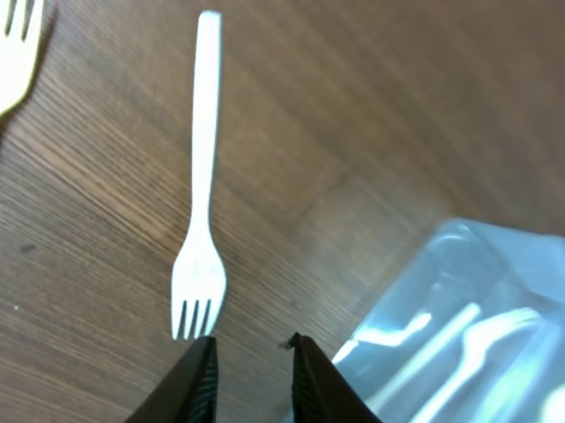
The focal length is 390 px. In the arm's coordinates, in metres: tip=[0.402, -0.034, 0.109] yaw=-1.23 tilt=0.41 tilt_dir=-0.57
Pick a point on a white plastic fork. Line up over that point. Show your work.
White plastic fork: pixel (198, 289)
Where the gripper would land: (183, 235)
Gap right in the image ≈ 0.007 m
Gap up in the image ≈ -0.031 m
Image right, in the arm's axes = (cos(yaw), sin(yaw)) = (cos(-1.23), sin(-1.23)) = (0.334, -0.942)
Image up, in the arm's axes = (-sin(yaw), cos(yaw)) = (0.942, 0.334)
Move = gap right × image right + gap up × image up = 0.007 × (0.334, -0.942) + (-0.031) × (0.942, 0.334) = (-0.027, -0.017) m
New position = tip + move = (0.402, -0.034) + (-0.027, -0.017) = (0.375, -0.051) m
Length of the move = √((-0.027)² + (-0.017)²) = 0.032 m
Lined up already (within 0.02 m)? 0.032 ≥ 0.02, so no
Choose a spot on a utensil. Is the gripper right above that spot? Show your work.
Utensil: pixel (499, 325)
Where the gripper would land: (183, 235)
Gap right in the image ≈ 0.238 m
Gap up in the image ≈ -0.090 m
Image right, in the arm's axes = (cos(yaw), sin(yaw)) = (cos(-1.23), sin(-1.23)) = (0.334, -0.942)
Image up, in the arm's axes = (-sin(yaw), cos(yaw)) = (0.942, 0.334)
Move = gap right × image right + gap up × image up = 0.238 × (0.334, -0.942) + (-0.090) × (0.942, 0.334) = (-0.005, -0.254) m
New position = tip + move = (0.402, -0.034) + (-0.005, -0.254) = (0.397, -0.288) m
Length of the move = √((-0.005)² + (-0.254)²) = 0.254 m
Lined up (within 0.02 m)? 0.254 ≥ 0.02, so no
